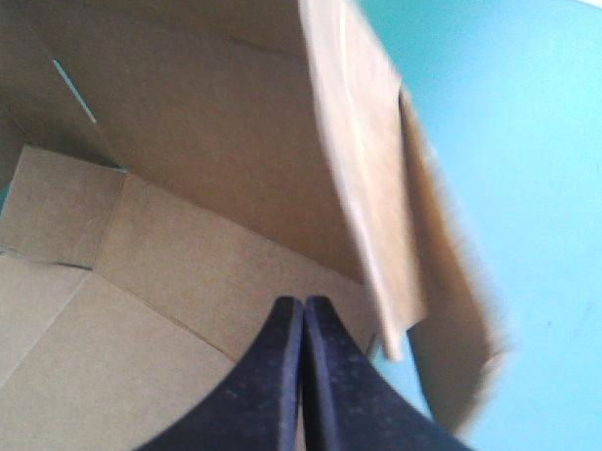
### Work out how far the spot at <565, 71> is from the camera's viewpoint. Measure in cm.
Maybe 54.8 cm.

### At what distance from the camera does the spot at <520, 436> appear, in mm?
385 mm.

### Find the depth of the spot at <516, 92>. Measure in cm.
The depth is 54.0 cm.

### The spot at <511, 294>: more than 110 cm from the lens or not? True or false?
false

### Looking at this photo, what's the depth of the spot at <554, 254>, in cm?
Maybe 45.2 cm.

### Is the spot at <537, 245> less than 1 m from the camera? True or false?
true

